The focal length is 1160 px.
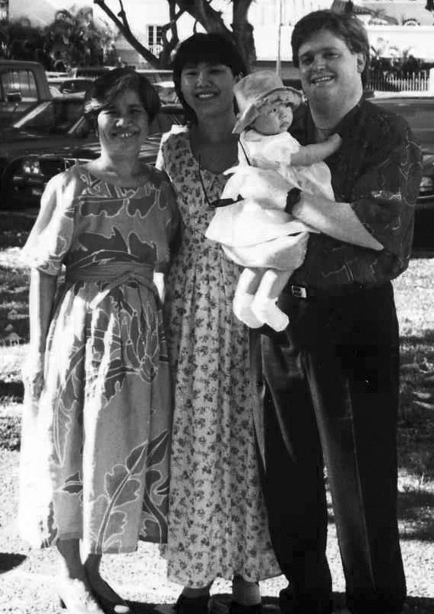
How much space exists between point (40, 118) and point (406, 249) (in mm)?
13090

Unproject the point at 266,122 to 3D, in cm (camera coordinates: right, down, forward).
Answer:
(14, -54, 336)

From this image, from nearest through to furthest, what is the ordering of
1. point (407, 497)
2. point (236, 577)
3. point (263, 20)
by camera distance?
point (236, 577), point (407, 497), point (263, 20)

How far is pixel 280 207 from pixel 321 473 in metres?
0.89

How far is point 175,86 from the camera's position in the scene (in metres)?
4.07

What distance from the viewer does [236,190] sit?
352 centimetres

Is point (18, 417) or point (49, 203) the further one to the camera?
point (18, 417)

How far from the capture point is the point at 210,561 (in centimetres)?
396

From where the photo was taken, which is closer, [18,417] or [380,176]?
[380,176]

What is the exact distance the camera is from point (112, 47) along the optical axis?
49.7m

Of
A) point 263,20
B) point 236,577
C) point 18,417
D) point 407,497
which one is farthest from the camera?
point 263,20

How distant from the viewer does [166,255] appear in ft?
12.9

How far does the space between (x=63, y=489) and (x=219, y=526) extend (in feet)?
1.78

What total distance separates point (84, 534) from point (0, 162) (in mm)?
11930

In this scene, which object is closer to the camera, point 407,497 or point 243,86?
point 243,86

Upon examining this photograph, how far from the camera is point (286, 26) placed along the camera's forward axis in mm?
41745

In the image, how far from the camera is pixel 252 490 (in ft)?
12.8

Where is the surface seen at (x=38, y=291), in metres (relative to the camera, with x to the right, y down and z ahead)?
(-0.61, -0.05, 3.93)

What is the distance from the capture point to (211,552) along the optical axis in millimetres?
3951

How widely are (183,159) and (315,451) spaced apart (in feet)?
3.62

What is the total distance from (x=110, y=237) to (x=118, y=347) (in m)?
0.37

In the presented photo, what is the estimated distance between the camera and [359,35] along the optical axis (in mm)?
3430

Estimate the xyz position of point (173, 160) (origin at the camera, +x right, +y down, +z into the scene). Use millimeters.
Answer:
(-149, -506, 3997)
